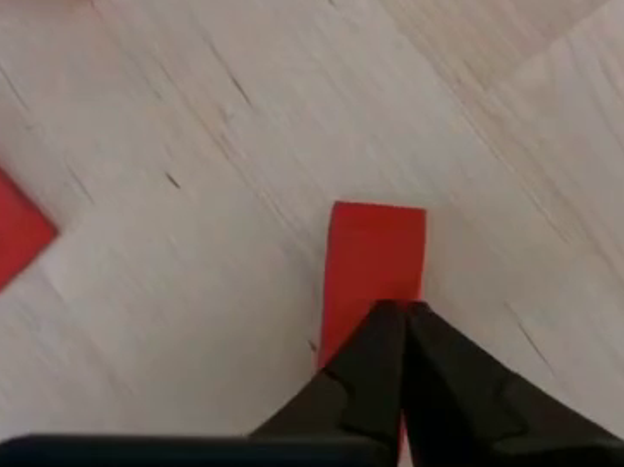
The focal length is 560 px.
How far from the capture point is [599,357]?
11.0 cm

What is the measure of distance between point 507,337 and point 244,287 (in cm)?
5.5

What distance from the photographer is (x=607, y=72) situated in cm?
11.5

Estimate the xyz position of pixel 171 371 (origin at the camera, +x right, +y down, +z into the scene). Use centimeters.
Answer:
(-2.9, 2.9, 11.7)

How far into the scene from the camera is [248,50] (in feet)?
0.400

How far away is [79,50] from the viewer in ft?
0.410

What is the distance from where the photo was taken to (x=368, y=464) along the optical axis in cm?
3.4

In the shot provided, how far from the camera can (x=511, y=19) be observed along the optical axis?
0.386 feet

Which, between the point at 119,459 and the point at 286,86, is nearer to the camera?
the point at 119,459

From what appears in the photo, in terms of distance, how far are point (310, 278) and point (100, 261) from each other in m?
0.045

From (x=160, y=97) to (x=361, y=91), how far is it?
4.4 cm

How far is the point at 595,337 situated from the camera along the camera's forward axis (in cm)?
11.0

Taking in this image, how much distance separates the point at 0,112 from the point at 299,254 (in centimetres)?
7.3

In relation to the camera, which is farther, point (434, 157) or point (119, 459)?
point (434, 157)

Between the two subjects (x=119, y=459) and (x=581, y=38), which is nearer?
(x=119, y=459)

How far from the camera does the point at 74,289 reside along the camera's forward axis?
0.395 ft

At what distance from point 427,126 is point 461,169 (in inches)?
0.46

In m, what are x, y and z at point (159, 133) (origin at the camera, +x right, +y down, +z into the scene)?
(-0.033, -0.022, 0.122)

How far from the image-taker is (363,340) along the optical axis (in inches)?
3.35

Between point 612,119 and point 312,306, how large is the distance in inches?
2.95

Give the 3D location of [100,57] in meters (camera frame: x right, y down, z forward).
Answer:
(-0.046, -0.039, 0.125)
